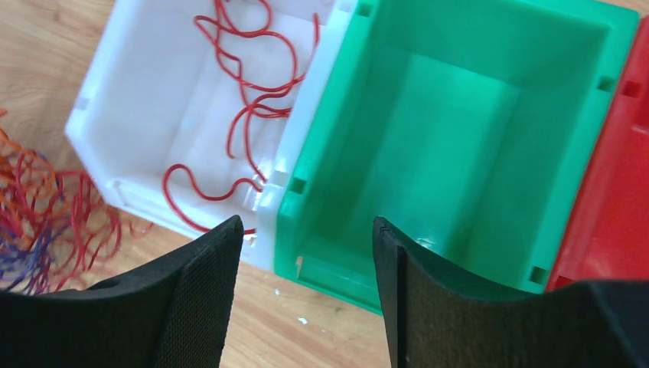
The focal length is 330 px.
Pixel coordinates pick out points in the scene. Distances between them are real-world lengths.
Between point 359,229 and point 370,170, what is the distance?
41 millimetres

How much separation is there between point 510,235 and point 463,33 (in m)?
0.114

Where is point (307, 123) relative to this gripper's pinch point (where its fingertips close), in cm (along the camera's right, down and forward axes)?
(-0.1, -4.7, 0.6)

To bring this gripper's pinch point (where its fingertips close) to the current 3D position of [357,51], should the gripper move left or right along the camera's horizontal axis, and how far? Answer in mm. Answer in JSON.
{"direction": "right", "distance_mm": 23}

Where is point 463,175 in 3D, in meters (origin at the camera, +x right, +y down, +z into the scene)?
(0.095, -0.005, 0.220)

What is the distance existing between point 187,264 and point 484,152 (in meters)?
0.199

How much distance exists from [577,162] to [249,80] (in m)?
0.202

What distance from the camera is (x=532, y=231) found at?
146 mm

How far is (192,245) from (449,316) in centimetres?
8.0

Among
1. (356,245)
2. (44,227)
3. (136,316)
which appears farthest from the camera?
(44,227)

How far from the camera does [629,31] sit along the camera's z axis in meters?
0.143

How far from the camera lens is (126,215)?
24.5 cm

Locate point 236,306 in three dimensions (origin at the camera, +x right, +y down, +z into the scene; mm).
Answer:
(-61, 88, 233)

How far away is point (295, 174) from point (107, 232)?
18.1 centimetres

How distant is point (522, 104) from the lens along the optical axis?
0.677ft

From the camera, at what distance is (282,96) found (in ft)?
0.771

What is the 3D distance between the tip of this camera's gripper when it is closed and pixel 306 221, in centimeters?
3.3

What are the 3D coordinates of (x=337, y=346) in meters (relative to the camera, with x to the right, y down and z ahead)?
(0.011, 0.113, 0.224)

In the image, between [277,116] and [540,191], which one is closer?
[540,191]

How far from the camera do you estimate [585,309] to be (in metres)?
0.034

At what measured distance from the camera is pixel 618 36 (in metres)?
0.143

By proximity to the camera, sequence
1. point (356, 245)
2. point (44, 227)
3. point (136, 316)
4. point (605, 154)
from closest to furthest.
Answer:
point (136, 316), point (605, 154), point (356, 245), point (44, 227)

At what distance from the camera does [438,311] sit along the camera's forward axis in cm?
6.6

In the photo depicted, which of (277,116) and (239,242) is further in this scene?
(277,116)

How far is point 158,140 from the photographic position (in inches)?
8.94

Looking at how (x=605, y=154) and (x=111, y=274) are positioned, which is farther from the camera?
(x=111, y=274)

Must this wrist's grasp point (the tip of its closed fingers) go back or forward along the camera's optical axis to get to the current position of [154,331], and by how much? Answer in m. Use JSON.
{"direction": "back", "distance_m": 0.079}
